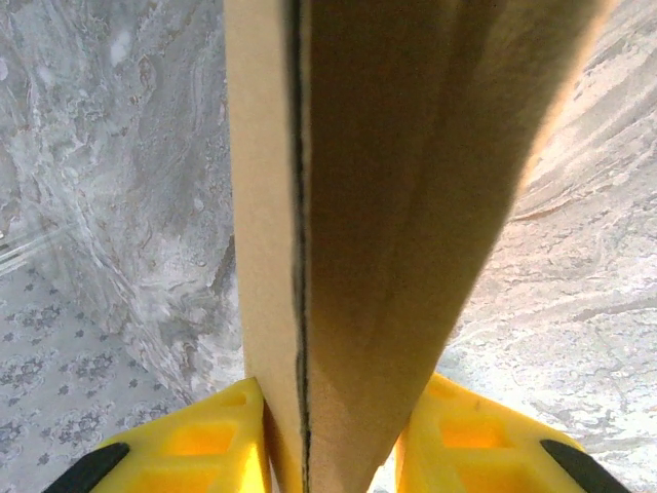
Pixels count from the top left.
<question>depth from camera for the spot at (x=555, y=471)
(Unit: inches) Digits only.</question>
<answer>2.2</answer>
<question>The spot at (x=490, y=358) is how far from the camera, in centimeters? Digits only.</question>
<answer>23.3</answer>
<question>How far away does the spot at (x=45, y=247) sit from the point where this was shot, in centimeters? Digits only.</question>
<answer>52.4</answer>
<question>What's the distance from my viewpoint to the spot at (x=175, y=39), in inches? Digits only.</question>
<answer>9.3</answer>
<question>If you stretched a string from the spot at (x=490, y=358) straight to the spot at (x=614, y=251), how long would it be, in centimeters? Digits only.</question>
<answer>9.4</answer>
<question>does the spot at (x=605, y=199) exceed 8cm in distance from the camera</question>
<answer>yes</answer>
